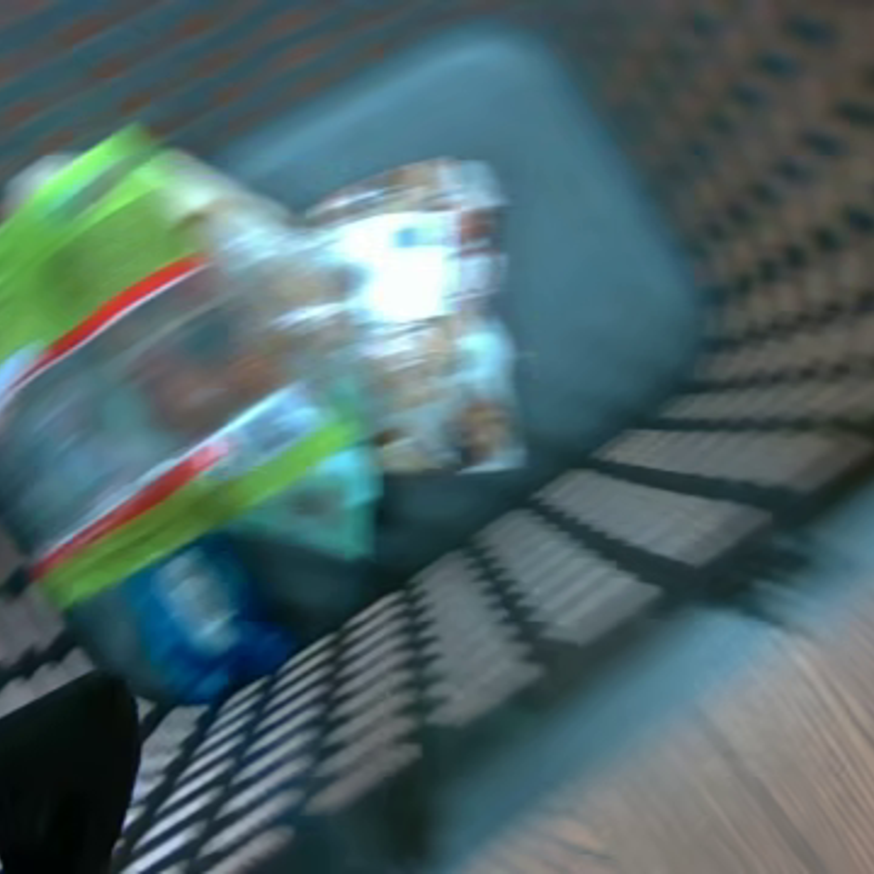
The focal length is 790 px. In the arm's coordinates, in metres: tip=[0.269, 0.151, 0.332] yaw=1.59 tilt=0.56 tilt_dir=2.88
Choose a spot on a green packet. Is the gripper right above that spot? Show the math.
Green packet: at (78, 341)
Spot straight below the gripper: (441, 553)
Gap right in the image ≈ -0.159 m
Gap up in the image ≈ 0.093 m
Image right, in the arm's axes = (cos(yaw), sin(yaw)) = (cos(1.59), sin(1.59)) = (-0.019, 1.000)
Image up, in the arm's axes = (-sin(yaw), cos(yaw)) = (-1.000, -0.019)
Move = gap right · image right + gap up · image up = -0.159 · (-0.019, 1.000) + 0.093 · (-1.000, -0.019) = (-0.090, -0.161) m
New position = tip + move = (0.269, 0.151) + (-0.090, -0.161) = (0.179, -0.010) m
Distance to move = √((-0.090)² + (-0.161)²) = 0.184 m
Lined up (within 0.02 m)? 0.184 ≥ 0.02, so no
